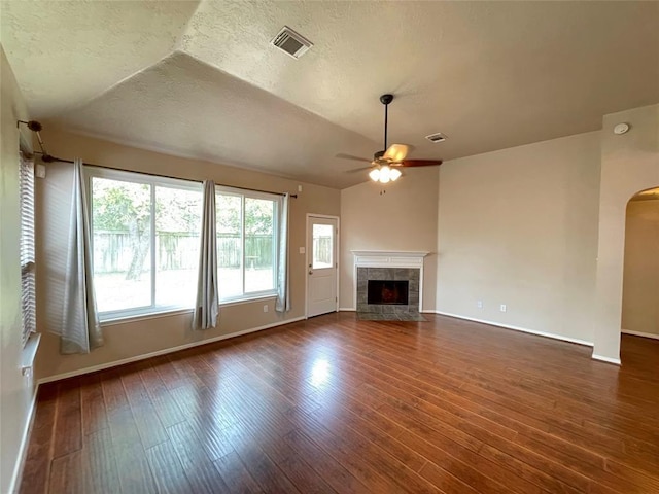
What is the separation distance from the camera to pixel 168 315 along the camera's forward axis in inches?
144

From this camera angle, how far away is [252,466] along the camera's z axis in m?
1.83

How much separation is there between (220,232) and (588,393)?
496 cm

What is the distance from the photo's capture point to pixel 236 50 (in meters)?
2.23

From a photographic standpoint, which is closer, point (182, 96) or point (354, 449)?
point (354, 449)

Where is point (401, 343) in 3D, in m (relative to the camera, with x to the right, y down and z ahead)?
(1.10, 1.48, 4.07)

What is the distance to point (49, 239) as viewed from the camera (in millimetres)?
2787

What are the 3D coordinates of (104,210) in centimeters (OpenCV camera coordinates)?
(-270, -44, 319)

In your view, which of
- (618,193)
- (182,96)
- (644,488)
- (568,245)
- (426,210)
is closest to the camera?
(644,488)

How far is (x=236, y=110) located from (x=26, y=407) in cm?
328

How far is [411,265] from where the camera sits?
573 cm

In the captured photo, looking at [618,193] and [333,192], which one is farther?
[333,192]

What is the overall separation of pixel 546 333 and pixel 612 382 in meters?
1.48

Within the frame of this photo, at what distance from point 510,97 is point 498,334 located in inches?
141

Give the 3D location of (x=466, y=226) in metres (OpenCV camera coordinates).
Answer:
(2.73, -0.40, 5.28)

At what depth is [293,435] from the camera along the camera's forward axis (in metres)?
2.12

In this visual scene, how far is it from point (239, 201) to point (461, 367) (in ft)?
13.3

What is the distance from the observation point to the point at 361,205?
5824 mm

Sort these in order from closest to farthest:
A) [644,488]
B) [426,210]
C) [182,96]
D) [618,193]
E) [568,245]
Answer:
[644,488], [182,96], [618,193], [568,245], [426,210]

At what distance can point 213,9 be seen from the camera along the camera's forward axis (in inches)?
72.1

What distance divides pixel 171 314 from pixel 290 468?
9.00 feet

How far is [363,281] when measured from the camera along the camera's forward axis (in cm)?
589

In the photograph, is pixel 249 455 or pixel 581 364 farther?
pixel 581 364
